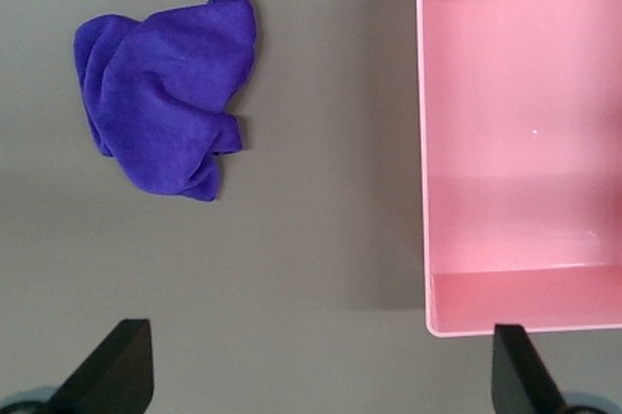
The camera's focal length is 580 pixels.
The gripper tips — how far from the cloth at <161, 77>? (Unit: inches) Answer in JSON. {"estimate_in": 17}
